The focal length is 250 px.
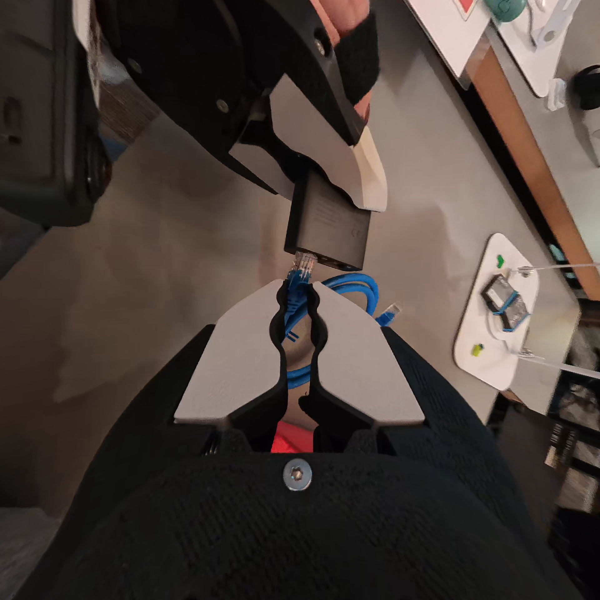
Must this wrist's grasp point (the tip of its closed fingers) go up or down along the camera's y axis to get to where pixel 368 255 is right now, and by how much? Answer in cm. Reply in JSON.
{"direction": "up", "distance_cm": 4.4}

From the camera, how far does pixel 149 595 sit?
0.120 ft

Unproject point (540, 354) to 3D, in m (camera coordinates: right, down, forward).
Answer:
(0.457, 0.104, 0.479)

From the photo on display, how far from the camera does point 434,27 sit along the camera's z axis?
25.9 centimetres

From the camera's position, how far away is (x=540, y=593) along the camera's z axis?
3.8cm

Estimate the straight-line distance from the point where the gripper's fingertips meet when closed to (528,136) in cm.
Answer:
44.1

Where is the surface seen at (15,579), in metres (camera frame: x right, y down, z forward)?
(-0.198, 0.195, 0.175)

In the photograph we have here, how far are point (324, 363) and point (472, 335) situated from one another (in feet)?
1.301

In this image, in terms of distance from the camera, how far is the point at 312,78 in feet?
0.310

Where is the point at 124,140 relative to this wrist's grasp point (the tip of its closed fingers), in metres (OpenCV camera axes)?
(-0.539, -0.483, 0.628)

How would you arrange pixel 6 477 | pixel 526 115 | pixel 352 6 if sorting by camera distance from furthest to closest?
1. pixel 526 115
2. pixel 6 477
3. pixel 352 6

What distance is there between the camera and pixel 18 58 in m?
0.064

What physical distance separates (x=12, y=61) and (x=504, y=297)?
504 millimetres

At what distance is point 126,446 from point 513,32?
21.17 inches

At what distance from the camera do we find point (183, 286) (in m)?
0.214

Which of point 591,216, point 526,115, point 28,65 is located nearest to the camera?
point 28,65

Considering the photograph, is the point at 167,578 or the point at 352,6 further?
the point at 352,6

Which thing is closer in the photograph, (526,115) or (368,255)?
(368,255)

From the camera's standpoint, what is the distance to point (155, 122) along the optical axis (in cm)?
20.0

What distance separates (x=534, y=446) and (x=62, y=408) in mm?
656

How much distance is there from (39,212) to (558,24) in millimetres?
543

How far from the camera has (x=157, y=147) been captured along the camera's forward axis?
201 millimetres

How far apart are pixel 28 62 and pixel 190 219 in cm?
15.1

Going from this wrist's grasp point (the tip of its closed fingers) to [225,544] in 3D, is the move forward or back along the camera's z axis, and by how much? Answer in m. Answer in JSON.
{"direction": "back", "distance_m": 0.103}

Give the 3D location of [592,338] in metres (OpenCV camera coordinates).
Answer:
(2.530, 0.337, 2.179)

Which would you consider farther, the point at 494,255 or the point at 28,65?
the point at 494,255

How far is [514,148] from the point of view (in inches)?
14.62
